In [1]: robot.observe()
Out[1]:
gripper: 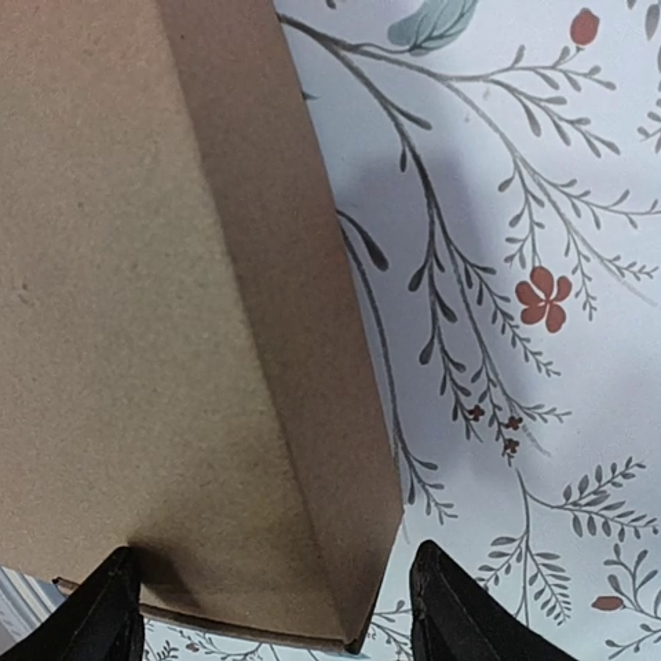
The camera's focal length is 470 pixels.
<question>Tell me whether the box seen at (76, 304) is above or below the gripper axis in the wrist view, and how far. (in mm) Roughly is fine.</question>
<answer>59 millimeters up</answer>
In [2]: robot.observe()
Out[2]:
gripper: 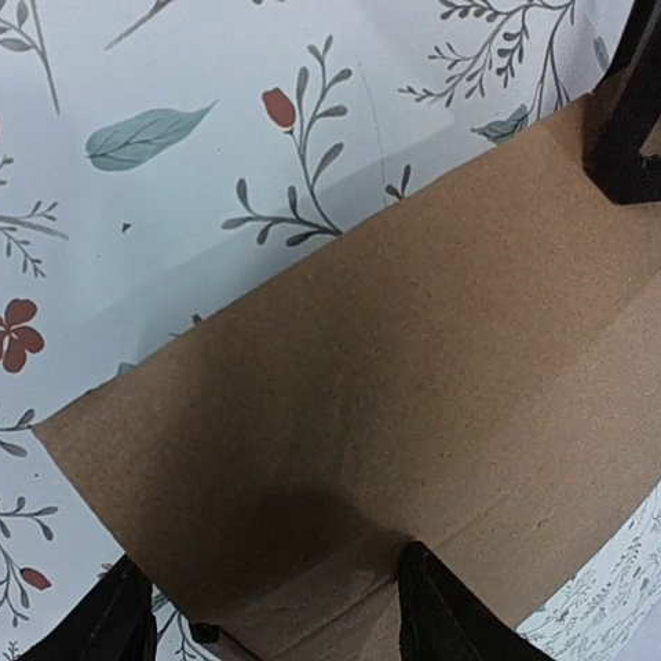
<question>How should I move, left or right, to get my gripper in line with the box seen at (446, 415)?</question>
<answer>right</answer>
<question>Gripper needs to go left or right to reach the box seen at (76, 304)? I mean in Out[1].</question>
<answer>left</answer>
